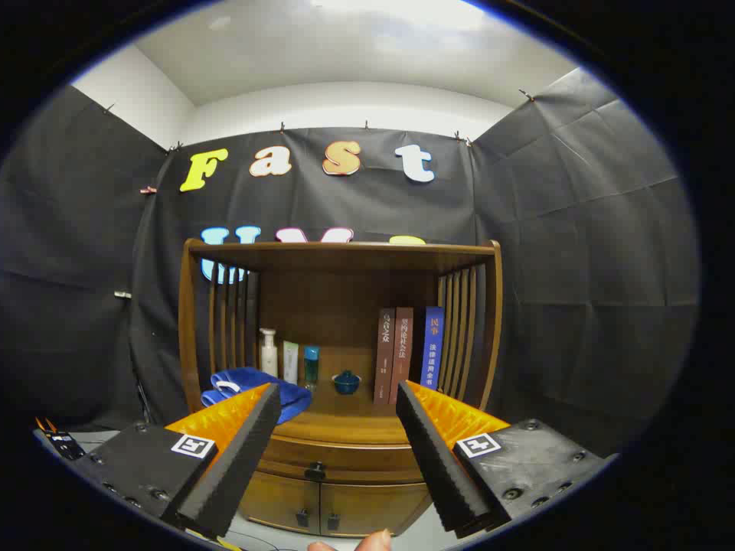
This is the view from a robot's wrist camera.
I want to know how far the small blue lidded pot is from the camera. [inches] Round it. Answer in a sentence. It's about 22 in away.
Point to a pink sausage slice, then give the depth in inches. I can't spot any pink sausage slice.
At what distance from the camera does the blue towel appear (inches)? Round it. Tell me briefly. About 17 in.
